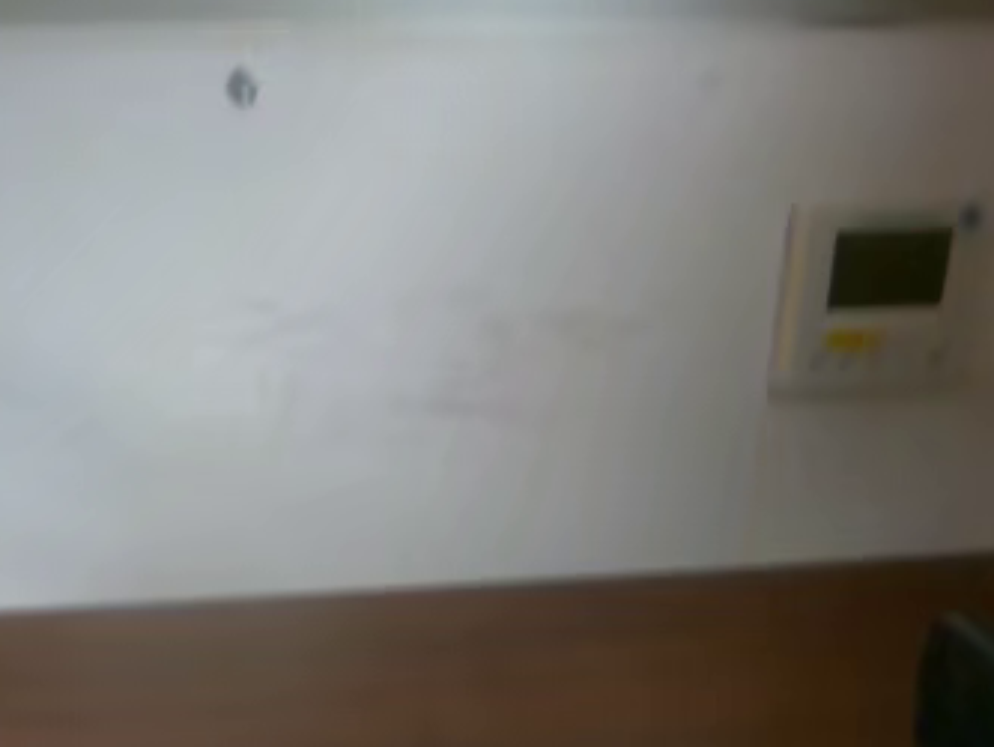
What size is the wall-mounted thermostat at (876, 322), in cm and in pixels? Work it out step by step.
Real span ≈ 11.8 cm
Endpoints: (876, 210), (876, 389)
Span in the image = 389 − 210 = 179 px
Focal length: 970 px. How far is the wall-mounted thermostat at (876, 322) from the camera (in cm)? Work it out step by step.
Distance from the camera = focal length × real span ÷ span in the image = 970 × 11.8 ÷ 179 = 63.9 cm
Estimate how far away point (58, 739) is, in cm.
52.4
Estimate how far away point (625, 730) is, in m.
0.530
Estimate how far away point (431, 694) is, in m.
0.562
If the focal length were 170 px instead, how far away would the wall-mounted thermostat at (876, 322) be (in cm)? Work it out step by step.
Distance from the camera = focal length × real span ÷ span in the image = 170 × 11.8 ÷ 179 = 11.2 cm
